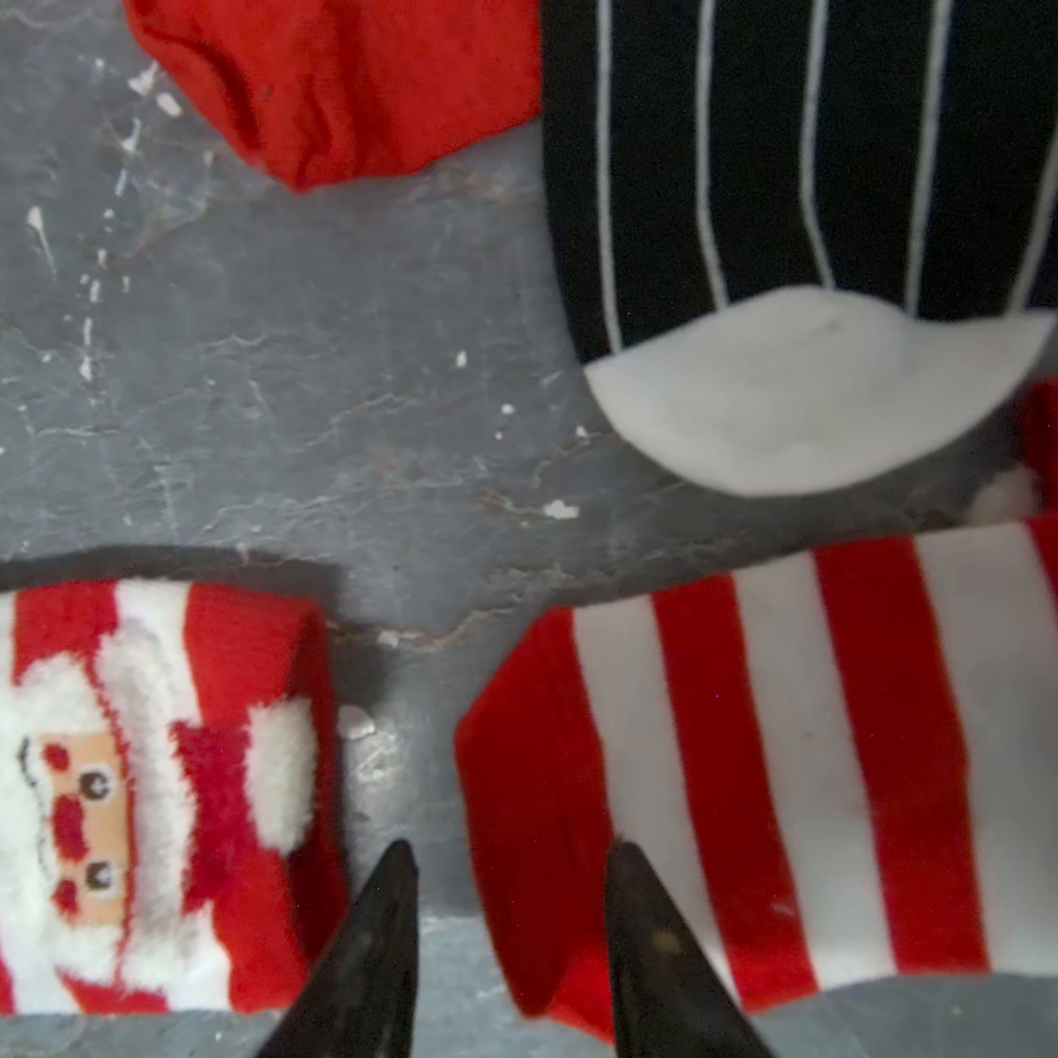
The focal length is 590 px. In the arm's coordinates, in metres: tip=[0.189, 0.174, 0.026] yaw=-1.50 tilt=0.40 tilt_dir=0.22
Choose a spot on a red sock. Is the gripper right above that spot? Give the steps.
Red sock: pixel (342, 90)
Where the gripper would land: (526, 837)
Gap right in the picture ≈ -0.032 m
Gap up in the picture ≈ 0.117 m
Picture right, in the arm's axes = (cos(yaw), sin(yaw)) = (cos(-1.50), sin(-1.50)) = (0.071, -0.997)
Picture up, in the arm's axes = (-sin(yaw), cos(yaw)) = (0.997, 0.071)
Move = gap right · picture right + gap up · picture up = -0.032 · (0.071, -0.997) + 0.117 · (0.997, 0.071) = (0.114, 0.040) m
New position = tip + move = (0.189, 0.174) + (0.114, 0.040) = (0.303, 0.214) m
Length of the move = √(0.114² + 0.040²) = 0.121 m
Lined up (within 0.02 m)? 0.121 ≥ 0.02, so no
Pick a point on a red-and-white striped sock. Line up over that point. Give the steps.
Red-and-white striped sock: pixel (18, 799)
Where the gripper would land: (526, 837)
Gap right in the picture ≈ -0.095 m
Gap up in the picture ≈ 0.003 m
Picture right, in the arm's axes = (cos(yaw), sin(yaw)) = (cos(-1.50), sin(-1.50)) = (0.071, -0.997)
Picture up, in the arm's axes = (-sin(yaw), cos(yaw)) = (0.997, 0.071)
Move = gap right · picture right + gap up · picture up = -0.095 · (0.071, -0.997) + 0.003 · (0.997, 0.071) = (-0.004, 0.095) m
New position = tip + move = (0.189, 0.174) + (-0.004, 0.095) = (0.185, 0.269) m
Length of the move = √((-0.004)² + 0.095²) = 0.095 m
Lined up to begin with (within 0.02 m)? 0.095 ≥ 0.02, so no
